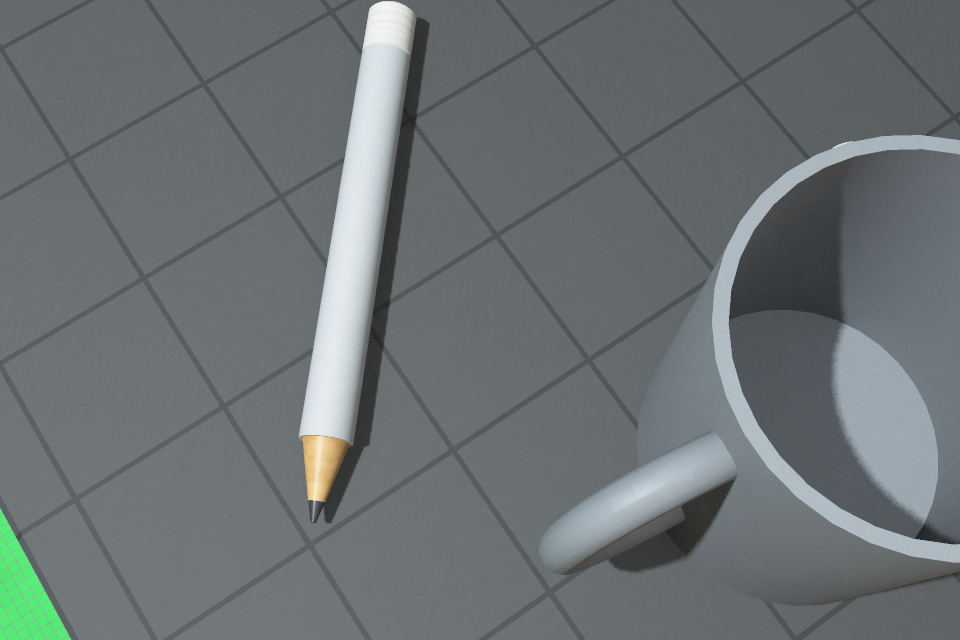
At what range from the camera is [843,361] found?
29.4cm

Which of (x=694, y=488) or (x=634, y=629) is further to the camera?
(x=634, y=629)

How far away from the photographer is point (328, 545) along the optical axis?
28.2 centimetres

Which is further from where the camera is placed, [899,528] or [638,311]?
[638,311]

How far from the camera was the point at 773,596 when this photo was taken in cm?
26.8

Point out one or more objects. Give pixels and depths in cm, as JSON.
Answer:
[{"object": "mug", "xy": [815, 387], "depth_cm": 29.2}]

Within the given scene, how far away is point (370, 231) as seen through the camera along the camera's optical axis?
0.296 meters

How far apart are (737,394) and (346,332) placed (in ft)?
0.397

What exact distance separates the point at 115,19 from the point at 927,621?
0.280 meters

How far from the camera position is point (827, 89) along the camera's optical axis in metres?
0.325

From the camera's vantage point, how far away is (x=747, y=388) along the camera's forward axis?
0.956 ft

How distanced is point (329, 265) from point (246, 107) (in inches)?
2.41

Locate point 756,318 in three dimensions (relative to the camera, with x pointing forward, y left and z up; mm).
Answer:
(298, -74, 0)

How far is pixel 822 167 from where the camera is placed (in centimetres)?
20.9

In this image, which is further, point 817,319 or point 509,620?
point 817,319

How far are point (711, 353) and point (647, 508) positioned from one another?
0.100ft

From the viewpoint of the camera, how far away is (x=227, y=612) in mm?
276

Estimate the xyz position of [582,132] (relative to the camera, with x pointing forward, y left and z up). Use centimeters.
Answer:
(32.0, -3.0, 5.4)
